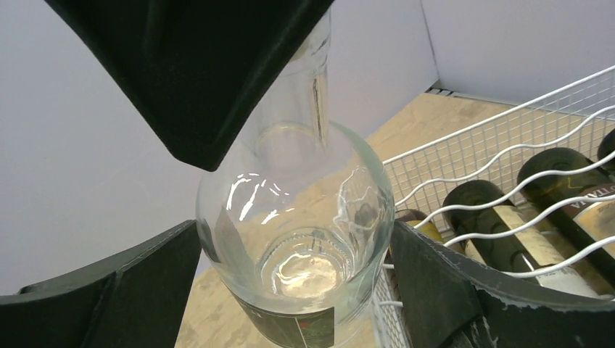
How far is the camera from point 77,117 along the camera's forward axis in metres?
0.438

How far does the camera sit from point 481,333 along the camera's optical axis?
0.226 feet

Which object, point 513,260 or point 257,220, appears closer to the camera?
point 257,220

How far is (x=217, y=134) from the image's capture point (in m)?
0.082

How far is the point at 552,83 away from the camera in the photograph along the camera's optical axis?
0.531 m

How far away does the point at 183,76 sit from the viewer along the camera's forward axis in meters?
0.069

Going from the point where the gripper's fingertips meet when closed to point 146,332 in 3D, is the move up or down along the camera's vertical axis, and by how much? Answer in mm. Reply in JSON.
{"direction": "down", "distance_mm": 25}

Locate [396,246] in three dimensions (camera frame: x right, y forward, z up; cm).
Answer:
(3.7, 13.6, -3.1)

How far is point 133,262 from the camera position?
91mm

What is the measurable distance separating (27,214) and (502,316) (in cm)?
59.1

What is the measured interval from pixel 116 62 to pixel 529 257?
334 millimetres

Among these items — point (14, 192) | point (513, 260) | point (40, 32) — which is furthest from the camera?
point (14, 192)

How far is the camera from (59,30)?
40.0cm

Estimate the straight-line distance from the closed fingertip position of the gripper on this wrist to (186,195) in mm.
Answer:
453

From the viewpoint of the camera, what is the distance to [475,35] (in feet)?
1.948

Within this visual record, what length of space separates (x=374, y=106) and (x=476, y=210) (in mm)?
387

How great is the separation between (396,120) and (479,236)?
1.349ft

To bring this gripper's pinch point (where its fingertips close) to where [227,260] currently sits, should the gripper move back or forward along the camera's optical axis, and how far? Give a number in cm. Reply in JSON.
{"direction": "back", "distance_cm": 2.0}

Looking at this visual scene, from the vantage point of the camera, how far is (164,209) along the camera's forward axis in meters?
0.538

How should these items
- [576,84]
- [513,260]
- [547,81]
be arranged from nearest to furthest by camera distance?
[513,260]
[576,84]
[547,81]

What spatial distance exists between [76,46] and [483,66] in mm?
692

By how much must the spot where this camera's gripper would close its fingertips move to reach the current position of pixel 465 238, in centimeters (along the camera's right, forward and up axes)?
(16.9, 17.8, -4.1)

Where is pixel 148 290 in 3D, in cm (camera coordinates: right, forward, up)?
(-5.1, 9.7, -3.6)

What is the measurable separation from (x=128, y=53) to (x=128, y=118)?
0.472 m

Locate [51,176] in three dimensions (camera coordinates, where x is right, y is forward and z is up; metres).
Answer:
(-0.375, 0.446, -0.002)

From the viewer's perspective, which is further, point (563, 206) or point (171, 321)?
point (563, 206)
